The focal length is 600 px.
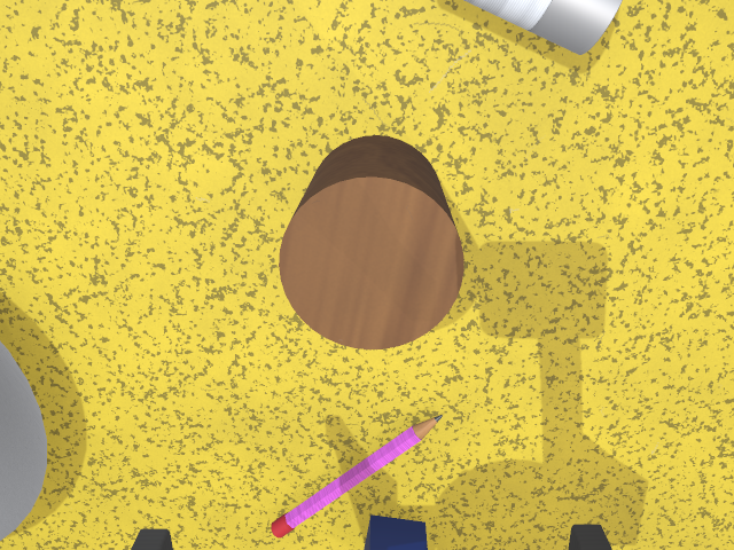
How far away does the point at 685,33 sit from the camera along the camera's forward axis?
189 millimetres

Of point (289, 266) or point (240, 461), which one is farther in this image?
point (240, 461)

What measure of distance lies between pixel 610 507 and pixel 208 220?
209 mm

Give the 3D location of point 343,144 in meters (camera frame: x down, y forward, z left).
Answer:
(-0.044, 0.202, 0.008)

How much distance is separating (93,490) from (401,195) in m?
0.210

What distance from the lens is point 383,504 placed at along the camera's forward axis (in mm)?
264

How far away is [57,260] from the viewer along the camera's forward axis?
22.5 centimetres

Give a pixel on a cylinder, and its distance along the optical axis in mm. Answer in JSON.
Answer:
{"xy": [372, 246], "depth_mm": 151}

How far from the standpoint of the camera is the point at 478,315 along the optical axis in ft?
0.750

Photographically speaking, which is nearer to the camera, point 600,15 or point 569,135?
point 600,15

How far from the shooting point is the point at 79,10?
193mm

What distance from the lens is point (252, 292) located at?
228mm

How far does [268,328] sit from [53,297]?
8.3 cm

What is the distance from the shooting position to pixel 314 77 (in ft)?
0.650

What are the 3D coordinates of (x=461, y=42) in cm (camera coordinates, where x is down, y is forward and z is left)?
(-7.5, 19.3, -3.0)

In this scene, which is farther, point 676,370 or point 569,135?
point 676,370

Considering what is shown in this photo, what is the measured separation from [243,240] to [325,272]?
0.075 m

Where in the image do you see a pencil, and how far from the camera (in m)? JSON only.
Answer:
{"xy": [352, 477], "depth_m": 0.250}

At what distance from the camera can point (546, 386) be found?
0.239 meters
